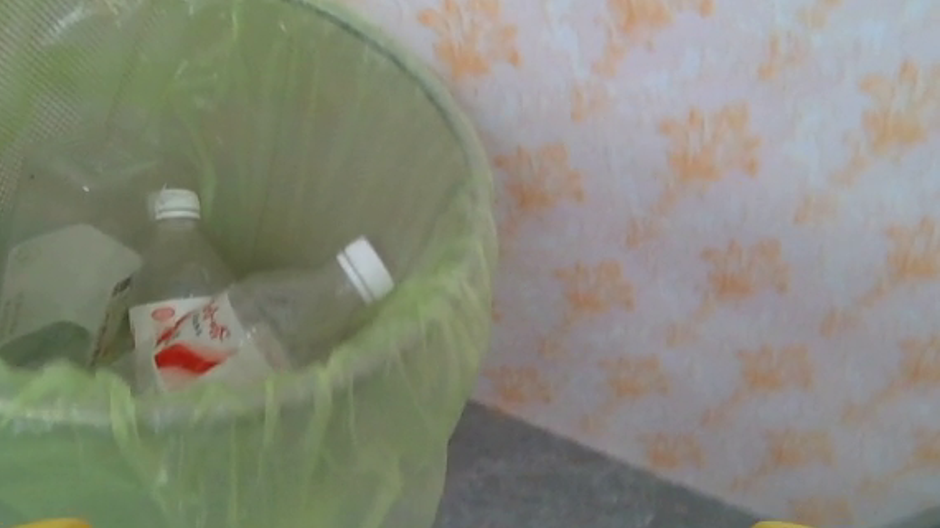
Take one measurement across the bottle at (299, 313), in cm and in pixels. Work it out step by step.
Real size: about 12.2 cm
Endpoints: (149, 368), (391, 280)
Size in pixels = sqrt((391 - 149)^2 + (368 - 280)^2) = 258 px
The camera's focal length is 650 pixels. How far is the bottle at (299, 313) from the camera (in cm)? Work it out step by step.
Distance = focal length * real size / size in pixels = 650 * 12.2 / 258 = 30.7 cm
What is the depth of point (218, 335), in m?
0.301
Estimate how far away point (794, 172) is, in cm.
35.0
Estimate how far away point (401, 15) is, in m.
0.346
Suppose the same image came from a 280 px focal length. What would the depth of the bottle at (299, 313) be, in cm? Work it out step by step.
Distance = focal length * real size / size in pixels = 280 * 12.2 / 258 = 13.2 cm
